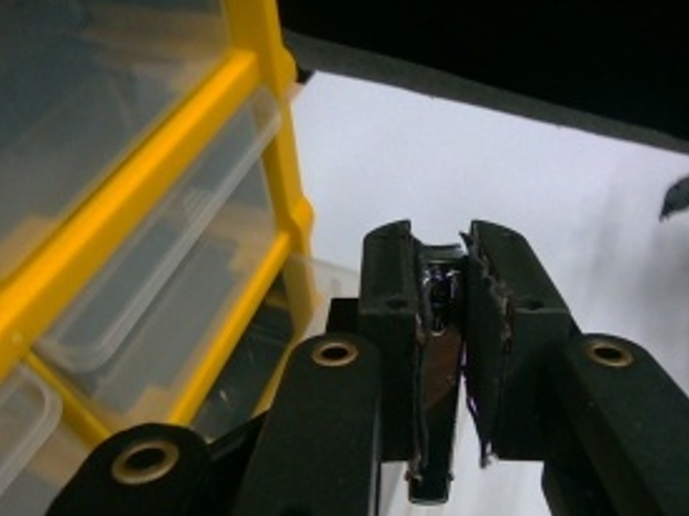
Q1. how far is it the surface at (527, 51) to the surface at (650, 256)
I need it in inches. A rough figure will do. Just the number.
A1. 32

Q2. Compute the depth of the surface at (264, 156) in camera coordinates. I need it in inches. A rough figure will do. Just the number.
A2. 9

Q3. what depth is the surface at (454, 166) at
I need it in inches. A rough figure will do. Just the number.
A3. 19

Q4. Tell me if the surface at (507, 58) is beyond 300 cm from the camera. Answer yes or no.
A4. no

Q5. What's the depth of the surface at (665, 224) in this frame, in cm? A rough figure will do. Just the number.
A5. 42

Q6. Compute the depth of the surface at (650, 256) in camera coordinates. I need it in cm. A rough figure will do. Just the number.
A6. 40

